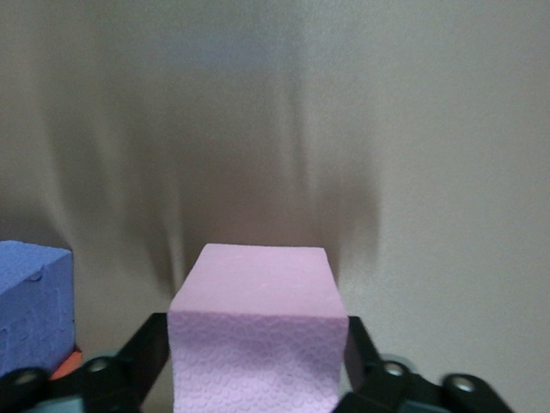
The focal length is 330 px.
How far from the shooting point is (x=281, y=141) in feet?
0.507

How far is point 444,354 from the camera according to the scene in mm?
180

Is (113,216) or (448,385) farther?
(113,216)

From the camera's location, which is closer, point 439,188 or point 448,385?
point 448,385

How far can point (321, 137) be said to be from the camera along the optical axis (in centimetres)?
15.4

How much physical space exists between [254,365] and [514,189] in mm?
144

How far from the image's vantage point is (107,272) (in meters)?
0.171

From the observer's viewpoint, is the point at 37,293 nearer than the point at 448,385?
No

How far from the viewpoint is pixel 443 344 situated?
0.587ft

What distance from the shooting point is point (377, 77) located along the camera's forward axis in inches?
5.80

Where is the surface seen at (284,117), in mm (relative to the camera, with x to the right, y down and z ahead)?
(3, -42, 152)

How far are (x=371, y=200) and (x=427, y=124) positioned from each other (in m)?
0.043

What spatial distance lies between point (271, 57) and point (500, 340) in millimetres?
187

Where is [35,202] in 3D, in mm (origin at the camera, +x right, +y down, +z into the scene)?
(-119, -4, 163)

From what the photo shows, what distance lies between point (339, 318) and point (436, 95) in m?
0.108

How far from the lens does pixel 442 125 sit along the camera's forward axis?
15.2 cm

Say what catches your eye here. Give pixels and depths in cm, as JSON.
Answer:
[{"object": "pink block", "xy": [259, 327], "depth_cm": 11.7}, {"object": "purple block", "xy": [30, 311], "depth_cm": 14.3}]

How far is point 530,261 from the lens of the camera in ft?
0.548
